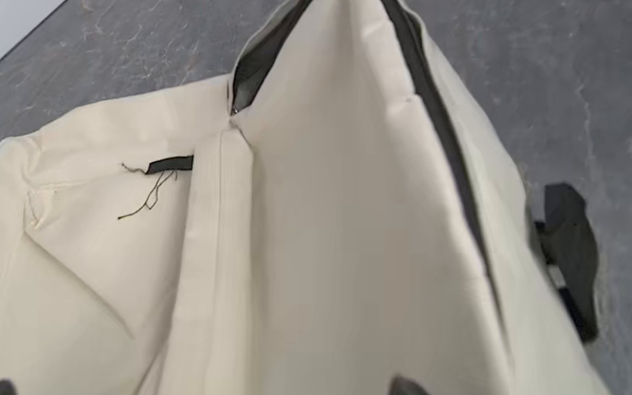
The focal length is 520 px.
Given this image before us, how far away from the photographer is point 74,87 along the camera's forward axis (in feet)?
1.782

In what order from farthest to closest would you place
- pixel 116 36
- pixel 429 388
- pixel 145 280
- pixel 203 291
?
pixel 116 36 > pixel 145 280 > pixel 203 291 > pixel 429 388

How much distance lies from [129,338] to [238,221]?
0.309ft

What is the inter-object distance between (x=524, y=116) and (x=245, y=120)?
224 millimetres

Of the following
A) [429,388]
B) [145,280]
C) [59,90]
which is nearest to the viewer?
[429,388]

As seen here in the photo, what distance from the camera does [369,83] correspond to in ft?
0.782

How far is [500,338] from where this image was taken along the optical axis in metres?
0.172

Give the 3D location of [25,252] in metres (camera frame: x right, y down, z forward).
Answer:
(-0.212, 0.039, 0.355)

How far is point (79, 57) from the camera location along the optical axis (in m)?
0.578

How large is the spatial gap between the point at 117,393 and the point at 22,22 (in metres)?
0.564

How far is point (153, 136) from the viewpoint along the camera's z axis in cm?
40.7

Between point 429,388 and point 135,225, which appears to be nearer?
point 429,388

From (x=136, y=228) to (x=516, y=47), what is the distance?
361mm

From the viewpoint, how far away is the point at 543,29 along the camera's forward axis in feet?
1.653

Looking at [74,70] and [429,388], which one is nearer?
[429,388]

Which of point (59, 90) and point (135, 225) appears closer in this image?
point (135, 225)

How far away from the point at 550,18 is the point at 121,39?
453 mm

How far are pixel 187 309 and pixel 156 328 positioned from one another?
44mm

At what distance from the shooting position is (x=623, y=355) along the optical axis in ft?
1.129

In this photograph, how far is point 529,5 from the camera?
1.724ft

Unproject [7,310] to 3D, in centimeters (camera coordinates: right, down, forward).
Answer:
(-21.0, 7.3, 33.4)

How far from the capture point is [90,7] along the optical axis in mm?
644

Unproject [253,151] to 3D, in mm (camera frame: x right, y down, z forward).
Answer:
(-45, -31, 363)
